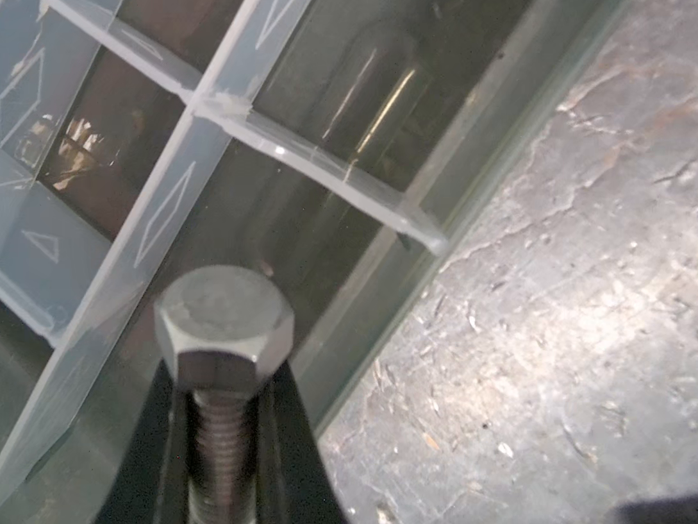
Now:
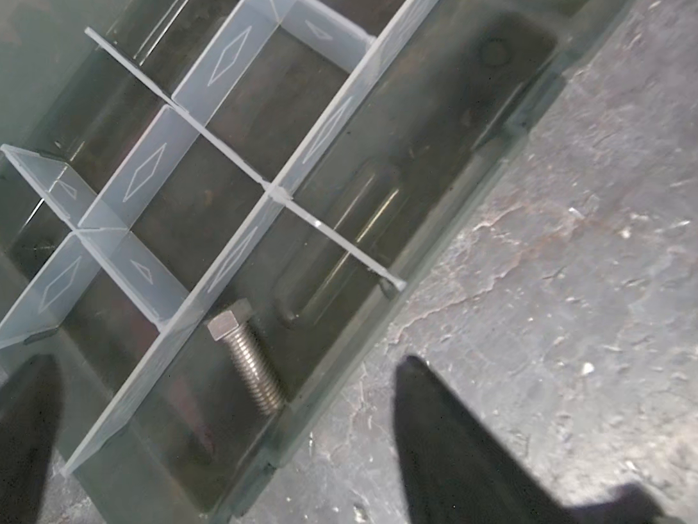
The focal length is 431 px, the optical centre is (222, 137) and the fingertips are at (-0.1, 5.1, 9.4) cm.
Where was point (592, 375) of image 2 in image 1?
out of view
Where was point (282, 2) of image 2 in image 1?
out of view
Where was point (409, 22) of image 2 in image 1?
out of view
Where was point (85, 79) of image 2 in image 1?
out of view
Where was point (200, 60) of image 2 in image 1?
out of view
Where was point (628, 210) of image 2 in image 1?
out of view
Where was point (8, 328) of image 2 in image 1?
out of view
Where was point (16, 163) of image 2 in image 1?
out of view
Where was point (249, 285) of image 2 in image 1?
[206, 236]
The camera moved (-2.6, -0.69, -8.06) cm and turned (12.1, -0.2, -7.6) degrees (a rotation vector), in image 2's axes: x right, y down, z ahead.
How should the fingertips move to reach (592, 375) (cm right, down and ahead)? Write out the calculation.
Match in image 1: out of view, so can't triangulate
Depth ≈ 18.4 cm
Right of the camera ≈ 15.8 cm
Down from the camera ≈ 9.5 cm
Offset = (right, down, depth) - fingertips = (15.8, 9.5, 18.4) - (-0.1, 5.1, 9.4) = (15.9, 4.4, 9.0) cm
Between the fingers? no
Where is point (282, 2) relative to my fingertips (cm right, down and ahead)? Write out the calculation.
Match in image 1: out of view, so can't triangulate
Depth ≈ 21.5 cm
Right of the camera ≈ 3.0 cm
Down from the camera ≈ -6.3 cm
Offset = (right, down, depth) - fingertips = (3.0, -6.3, 21.5) - (-0.1, 5.1, 9.4) = (3.1, -11.4, 12.1) cm
Between the fingers? no
